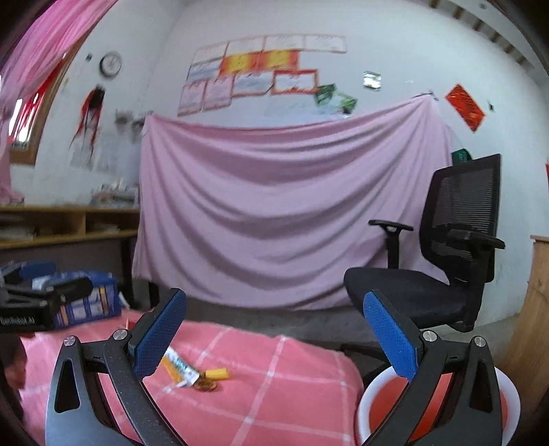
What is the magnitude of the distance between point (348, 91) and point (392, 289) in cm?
106.2

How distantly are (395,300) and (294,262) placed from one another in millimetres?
576

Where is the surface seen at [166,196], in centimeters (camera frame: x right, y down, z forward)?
(-59.3, -18.4, 107.4)

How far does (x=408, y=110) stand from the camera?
34.45 inches

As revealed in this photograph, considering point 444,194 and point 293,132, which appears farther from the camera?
point 293,132

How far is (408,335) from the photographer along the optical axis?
0.062 meters

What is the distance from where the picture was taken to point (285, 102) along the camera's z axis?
103.9cm

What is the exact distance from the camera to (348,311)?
3.326ft

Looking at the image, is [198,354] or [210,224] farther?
[210,224]

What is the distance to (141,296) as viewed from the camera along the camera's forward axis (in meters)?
1.257

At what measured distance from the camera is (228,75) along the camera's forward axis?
1.096m

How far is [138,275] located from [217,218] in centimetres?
60.2

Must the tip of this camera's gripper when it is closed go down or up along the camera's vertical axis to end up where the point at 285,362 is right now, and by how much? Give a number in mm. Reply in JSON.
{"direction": "down", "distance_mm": 160}

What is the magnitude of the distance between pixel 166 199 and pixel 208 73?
3.029 feet

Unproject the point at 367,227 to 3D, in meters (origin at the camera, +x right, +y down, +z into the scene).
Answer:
(0.454, -0.006, 0.937)

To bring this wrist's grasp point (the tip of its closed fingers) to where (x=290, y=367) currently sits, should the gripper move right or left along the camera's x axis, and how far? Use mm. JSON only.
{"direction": "right", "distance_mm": 24}

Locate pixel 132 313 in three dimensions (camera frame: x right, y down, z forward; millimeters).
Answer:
(-288, 174, 339)

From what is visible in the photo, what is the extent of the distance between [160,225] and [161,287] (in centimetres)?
44.3

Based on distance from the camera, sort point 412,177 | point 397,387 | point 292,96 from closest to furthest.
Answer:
point 397,387 < point 412,177 < point 292,96

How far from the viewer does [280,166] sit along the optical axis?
100.7 cm

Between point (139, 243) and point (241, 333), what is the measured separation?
98.2 centimetres

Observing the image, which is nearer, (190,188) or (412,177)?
(412,177)

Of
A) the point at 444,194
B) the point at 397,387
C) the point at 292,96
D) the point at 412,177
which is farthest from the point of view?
the point at 292,96

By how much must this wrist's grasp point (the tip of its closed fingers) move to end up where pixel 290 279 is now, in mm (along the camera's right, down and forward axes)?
(86, 203, 857)

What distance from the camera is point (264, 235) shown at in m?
1.020

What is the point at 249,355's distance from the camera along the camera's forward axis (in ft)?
0.907

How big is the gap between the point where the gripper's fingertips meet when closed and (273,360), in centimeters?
21.2
